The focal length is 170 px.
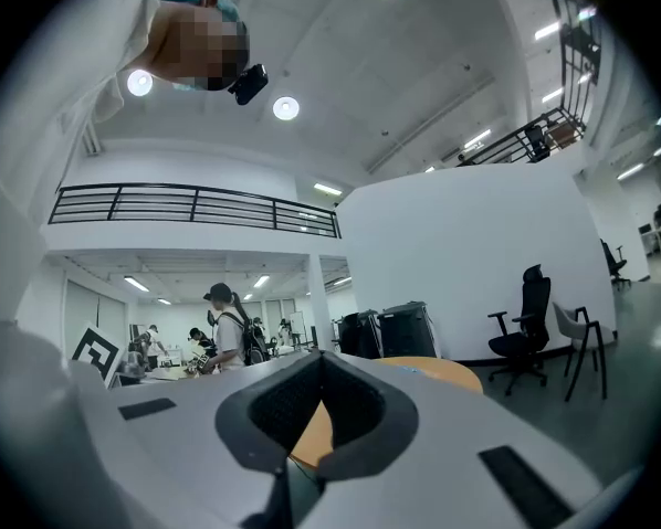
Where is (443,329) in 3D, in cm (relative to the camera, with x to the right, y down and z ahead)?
(152.0, 86.5, 190.7)

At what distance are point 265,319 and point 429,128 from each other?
340.90 inches

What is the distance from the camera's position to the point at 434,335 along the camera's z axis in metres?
1.825

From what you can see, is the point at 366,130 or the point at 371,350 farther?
the point at 366,130

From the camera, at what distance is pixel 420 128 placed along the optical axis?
398.0cm

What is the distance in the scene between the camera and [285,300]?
6388 millimetres

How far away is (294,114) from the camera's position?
2660 mm

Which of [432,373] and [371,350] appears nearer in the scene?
[432,373]

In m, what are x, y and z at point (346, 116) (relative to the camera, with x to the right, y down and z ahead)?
(0.450, -4.067, 3.724)

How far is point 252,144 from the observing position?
3.233 meters

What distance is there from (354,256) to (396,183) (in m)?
1.564

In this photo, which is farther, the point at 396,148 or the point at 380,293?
the point at 396,148

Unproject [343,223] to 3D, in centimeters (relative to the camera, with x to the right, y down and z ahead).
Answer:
(28.3, -91.0, 365.3)

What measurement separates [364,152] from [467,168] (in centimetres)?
420.7

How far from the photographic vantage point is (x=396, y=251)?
2.590m

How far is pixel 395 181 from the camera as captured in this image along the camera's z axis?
2.628 m

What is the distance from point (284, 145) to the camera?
378.9cm

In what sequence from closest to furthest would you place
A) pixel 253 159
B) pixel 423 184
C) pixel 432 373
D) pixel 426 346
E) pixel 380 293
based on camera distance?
pixel 432 373 < pixel 426 346 < pixel 423 184 < pixel 380 293 < pixel 253 159

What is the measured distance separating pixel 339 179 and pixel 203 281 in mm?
4479

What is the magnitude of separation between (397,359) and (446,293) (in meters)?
1.414

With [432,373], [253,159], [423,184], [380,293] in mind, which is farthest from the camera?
[253,159]

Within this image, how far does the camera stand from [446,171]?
1.949 m

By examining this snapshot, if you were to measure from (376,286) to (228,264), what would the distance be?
9.105 feet
